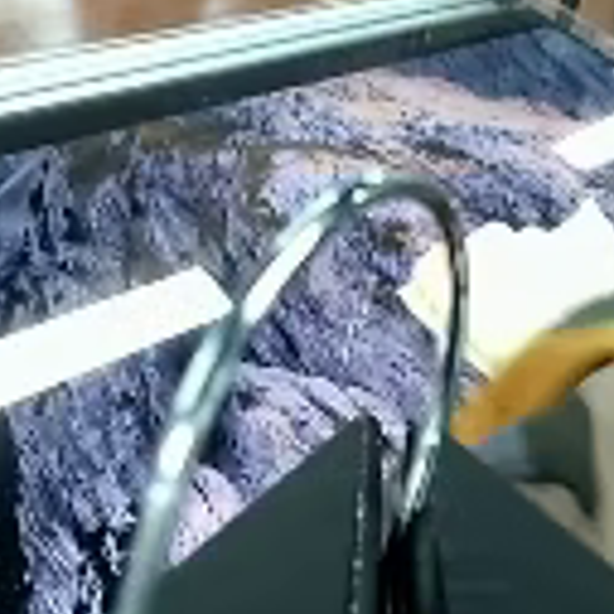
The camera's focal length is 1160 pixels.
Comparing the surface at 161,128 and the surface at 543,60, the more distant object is the surface at 543,60.
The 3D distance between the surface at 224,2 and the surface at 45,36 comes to 45.1 centimetres.
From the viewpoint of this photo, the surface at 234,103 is 97.2 centimetres away.
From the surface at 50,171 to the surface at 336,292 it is 23.9 centimetres.
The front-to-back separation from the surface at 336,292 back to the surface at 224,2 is 184.4 centimetres.
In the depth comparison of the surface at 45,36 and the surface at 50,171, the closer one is the surface at 50,171.
